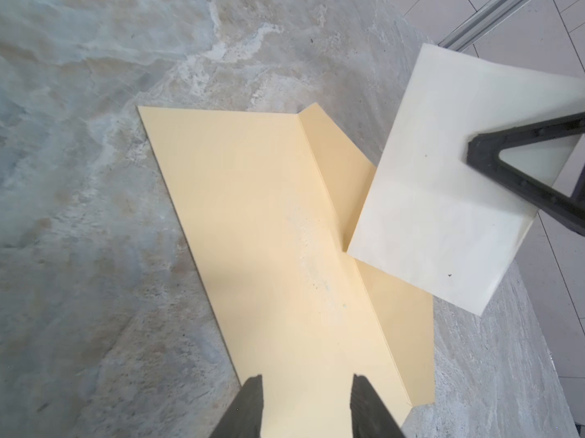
**Question:** Need depth of the spot at pixel [301, 435] from the camera. Measure in inches. Just the number.
**Answer:** 5.3

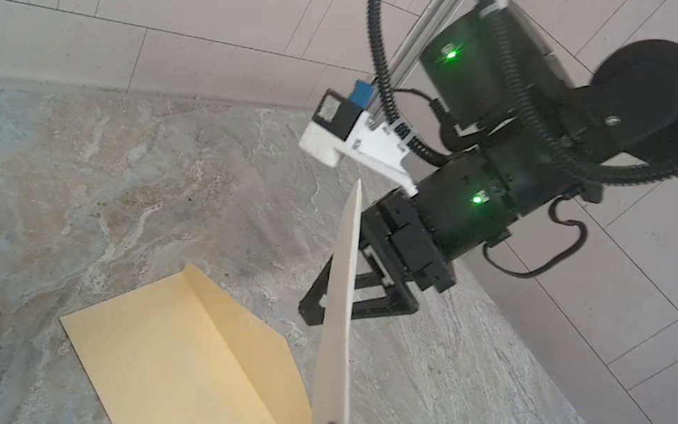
**Question:** Need depth of the spot at pixel [288, 52] from the camera. Measure in inches. Just the number.
**Answer:** 27.6

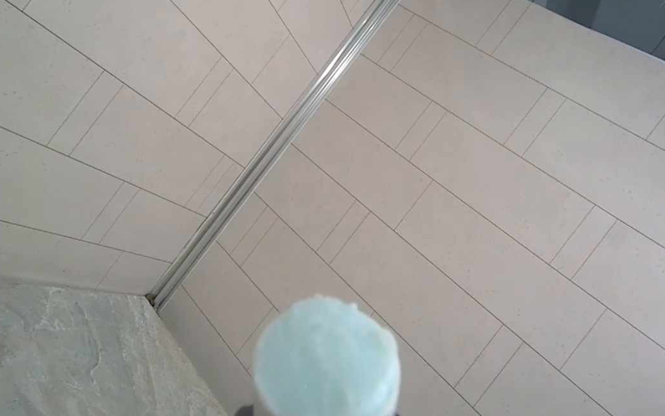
**Question:** Need depth of the spot at pixel [524, 343] from the camera. Measure in inches. Just the number.
**Answer:** 28.9

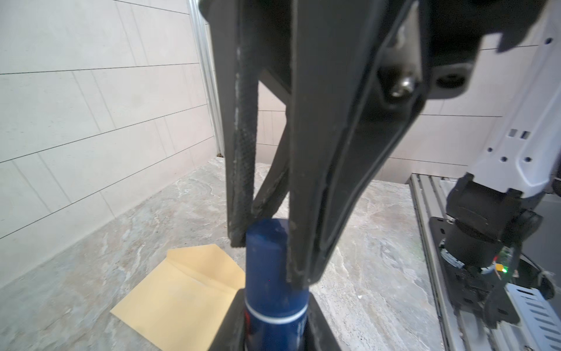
**Question:** Need depth of the spot at pixel [101, 304] from the camera. Measure in inches. Just the number.
**Answer:** 13.1

